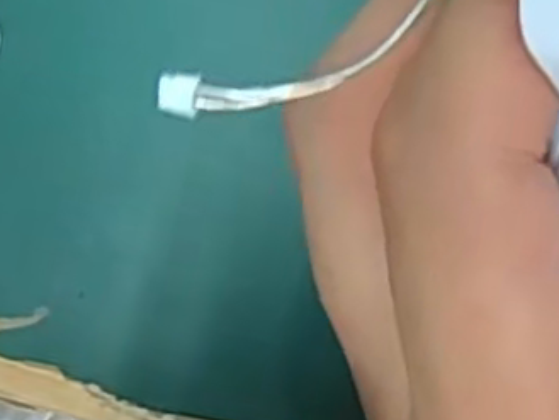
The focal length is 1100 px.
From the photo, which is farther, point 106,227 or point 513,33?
point 106,227

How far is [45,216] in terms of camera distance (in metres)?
0.205

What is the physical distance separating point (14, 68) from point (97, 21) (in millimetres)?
18

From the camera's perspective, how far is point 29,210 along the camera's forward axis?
0.205m

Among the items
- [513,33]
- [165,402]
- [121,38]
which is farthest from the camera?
[121,38]

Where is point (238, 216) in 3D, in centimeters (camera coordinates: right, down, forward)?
(-0.8, 0.1, 20.5)

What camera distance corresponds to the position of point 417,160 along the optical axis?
0.116 metres

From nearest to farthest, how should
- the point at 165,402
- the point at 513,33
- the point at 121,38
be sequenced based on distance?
the point at 513,33, the point at 165,402, the point at 121,38

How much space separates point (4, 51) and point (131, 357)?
6.4 centimetres

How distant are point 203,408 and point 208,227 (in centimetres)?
3.5

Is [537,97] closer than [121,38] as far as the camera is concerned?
Yes

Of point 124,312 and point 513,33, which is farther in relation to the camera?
point 124,312

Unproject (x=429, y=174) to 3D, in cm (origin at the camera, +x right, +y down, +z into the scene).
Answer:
(1.6, -0.4, 11.5)

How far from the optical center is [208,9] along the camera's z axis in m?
0.211

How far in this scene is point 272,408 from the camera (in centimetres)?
19.1

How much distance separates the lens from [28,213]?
0.205 m

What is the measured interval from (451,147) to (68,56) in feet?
0.378

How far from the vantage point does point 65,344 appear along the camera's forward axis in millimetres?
196

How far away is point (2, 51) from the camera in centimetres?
21.0

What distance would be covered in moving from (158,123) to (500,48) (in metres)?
0.106

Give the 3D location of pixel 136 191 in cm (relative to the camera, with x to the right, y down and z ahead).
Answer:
(-2.7, -0.3, 20.6)

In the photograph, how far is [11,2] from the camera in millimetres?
212

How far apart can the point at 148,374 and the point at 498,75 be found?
10.2 cm
